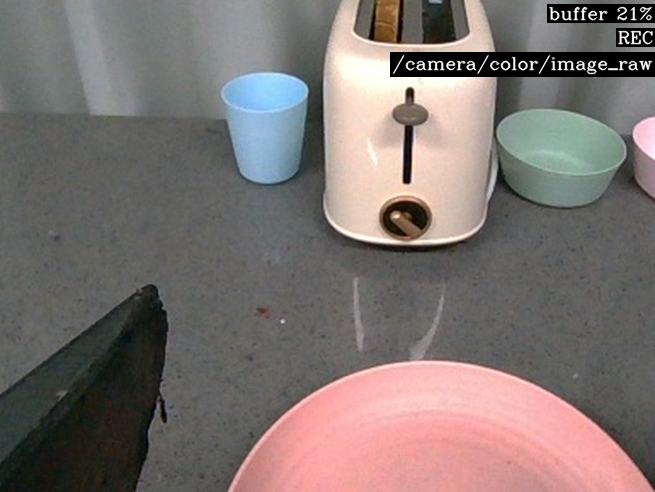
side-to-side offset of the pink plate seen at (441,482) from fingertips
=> 25 mm right
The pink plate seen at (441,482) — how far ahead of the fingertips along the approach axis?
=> 168 mm
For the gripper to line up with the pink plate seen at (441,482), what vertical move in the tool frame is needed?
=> 280 mm down
